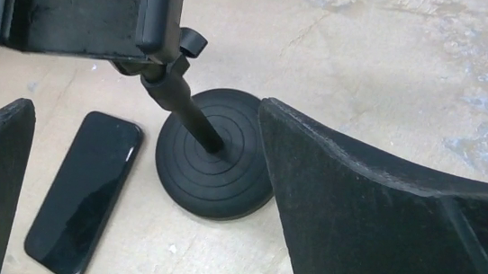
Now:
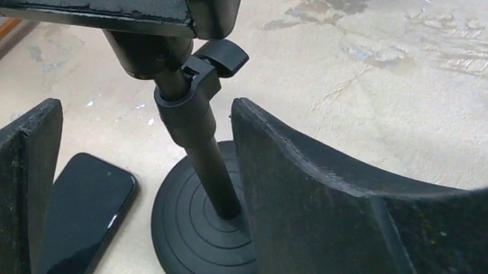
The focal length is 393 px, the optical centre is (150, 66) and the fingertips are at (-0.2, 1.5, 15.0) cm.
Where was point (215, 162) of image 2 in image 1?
[196, 114]
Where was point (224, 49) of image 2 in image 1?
[189, 38]
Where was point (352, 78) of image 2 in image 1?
[312, 24]
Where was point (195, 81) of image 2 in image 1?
[169, 66]
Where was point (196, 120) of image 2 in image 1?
[175, 91]
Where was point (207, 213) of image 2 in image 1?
[198, 150]
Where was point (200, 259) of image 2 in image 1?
[195, 184]
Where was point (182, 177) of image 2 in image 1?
[175, 125]
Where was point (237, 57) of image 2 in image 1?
[198, 42]
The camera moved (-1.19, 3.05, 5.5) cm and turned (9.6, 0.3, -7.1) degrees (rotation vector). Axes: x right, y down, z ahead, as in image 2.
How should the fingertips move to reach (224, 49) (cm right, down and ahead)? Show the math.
Match in image 1: (189, 38)
Lens distortion: small
Without the rotation = (189, 38) rotated by (-9.6, -0.3, 7.1) degrees = (186, 109)
Disparity in y = 109 − 49 = 60 px
Pixels from centre = 109 − 66 = 43 px
Depth = (focal length × move down − pixels from centre × move ahead) / disparity = (393 × 3.05 − 43 × 5.5) / 60 = (1198.65 − 236.5) / 60 = 962.15 / 60 = 16.0 cm
Right of the camera = (x − centre x) × depth / focal length = (224 − 150) × 16.0 / 393 = 3.0 cm
Down from the camera = (y − centre y) × depth / focal length = (49 − 66) × 16.0 / 393 = -0.7 cm
From the fingertips = (right, down, depth) − fingertips = (3.0, -0.7, 16.0) − (-0.2, 1.5, 15.0) = (3.2, -2.2, 1.0) cm
Would closing now pinch that exact spot? no
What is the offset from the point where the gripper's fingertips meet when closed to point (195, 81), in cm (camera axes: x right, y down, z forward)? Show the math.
Match in image 1: (169, 66)
Lens distortion: small
Without the rotation = (169, 66) rotated by (-9.6, -0.3, 7.1) degrees = (163, 135)
Disparity in y = 135 − 81 = 54 px
Pixels from centre = 135 − 66 = 69 px
Depth = (focal length × move down − pixels from centre × move ahead) / disparity = (393 × 3.05 − 69 × 5.5) / 54 = (1198.65 − 379.5) / 54 = 819.15 / 54 = 15.2 cm
Right of the camera = (x − centre x) × depth / focal length = (195 − 150) × 15.2 / 393 = 1.7 cm
Down from the camera = (y − centre y) × depth / focal length = (81 − 66) × 15.2 / 393 = 0.6 cm
From the fingertips = (right, down, depth) − fingertips = (1.7, 0.6, 15.2) − (-0.2, 1.5, 15.0) = (1.9, -0.9, 0.2) cm
Would closing now pinch that exact spot? maybe
